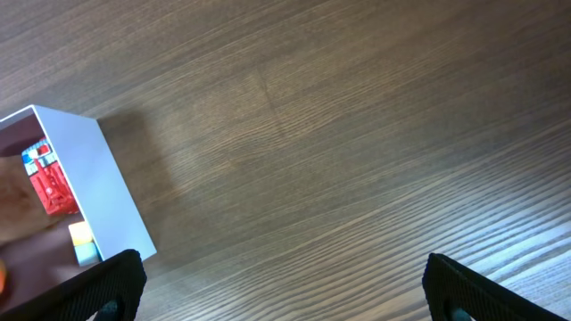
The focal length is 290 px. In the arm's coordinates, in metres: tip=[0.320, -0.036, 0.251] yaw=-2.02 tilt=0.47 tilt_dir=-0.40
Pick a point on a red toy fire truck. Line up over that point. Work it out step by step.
Red toy fire truck: pixel (38, 156)
Spot straight below the gripper: (289, 195)
Gap right in the picture ~ -0.261 m
Gap up in the picture ~ 0.045 m
Picture right, in the arm's axes = (cos(yaw), sin(yaw)) = (cos(-2.02), sin(-2.02)) = (-0.434, -0.901)
Picture up, in the arm's axes = (-sin(yaw), cos(yaw)) = (0.901, -0.434)
Move = gap right * picture right + gap up * picture up = -0.261 * (-0.434, -0.901) + 0.045 * (0.901, -0.434) = (0.154, 0.216) m
New position = tip + move = (0.320, -0.036) + (0.154, 0.216) = (0.474, 0.180) m
Length of the move = sqrt(0.154**2 + 0.216**2) = 0.265 m
Lined up before the move (within 0.02 m)? 0.265 >= 0.02, so no
